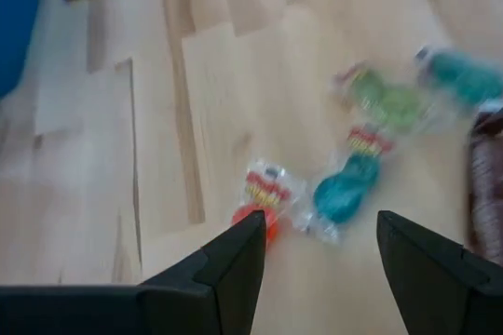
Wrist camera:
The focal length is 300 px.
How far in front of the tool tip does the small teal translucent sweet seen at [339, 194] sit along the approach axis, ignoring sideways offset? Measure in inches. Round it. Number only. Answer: 2
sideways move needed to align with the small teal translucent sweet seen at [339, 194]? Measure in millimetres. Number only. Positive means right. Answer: +13
